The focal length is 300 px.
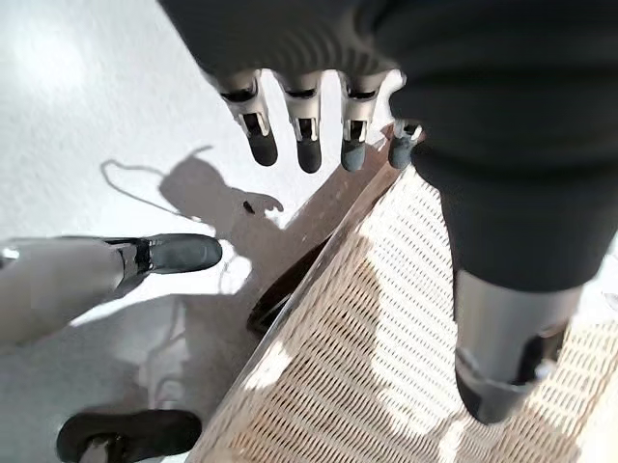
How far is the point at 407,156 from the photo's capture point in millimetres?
158

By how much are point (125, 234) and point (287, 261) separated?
26.5 cm

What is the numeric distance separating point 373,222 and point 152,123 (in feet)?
1.455

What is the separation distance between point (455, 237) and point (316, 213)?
0.521 metres

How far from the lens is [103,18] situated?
0.464 metres

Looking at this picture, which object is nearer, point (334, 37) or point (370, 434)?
point (334, 37)

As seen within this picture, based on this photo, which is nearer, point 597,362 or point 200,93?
point 597,362

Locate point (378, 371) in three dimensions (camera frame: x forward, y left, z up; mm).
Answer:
(281, -57, -115)

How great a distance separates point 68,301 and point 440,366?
0.350m

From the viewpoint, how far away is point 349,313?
26.0 cm

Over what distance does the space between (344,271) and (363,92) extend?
112 millimetres

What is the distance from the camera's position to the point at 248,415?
0.647 feet

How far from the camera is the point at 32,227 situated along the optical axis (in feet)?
1.425

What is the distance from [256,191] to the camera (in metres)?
0.544

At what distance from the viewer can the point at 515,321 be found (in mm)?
65

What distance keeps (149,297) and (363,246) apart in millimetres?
417

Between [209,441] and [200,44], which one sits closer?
[200,44]

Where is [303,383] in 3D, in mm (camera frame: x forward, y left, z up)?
(264, 11, -119)

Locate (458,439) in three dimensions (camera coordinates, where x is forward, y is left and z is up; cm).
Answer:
(32.4, -15.0, -20.5)

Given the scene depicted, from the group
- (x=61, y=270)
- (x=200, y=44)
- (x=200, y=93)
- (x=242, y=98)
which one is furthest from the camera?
(x=200, y=93)

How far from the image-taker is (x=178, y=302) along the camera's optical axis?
502mm

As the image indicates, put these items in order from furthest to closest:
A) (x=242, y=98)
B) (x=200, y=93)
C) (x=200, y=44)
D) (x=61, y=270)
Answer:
(x=200, y=93) > (x=61, y=270) > (x=242, y=98) > (x=200, y=44)

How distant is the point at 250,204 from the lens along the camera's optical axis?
540mm
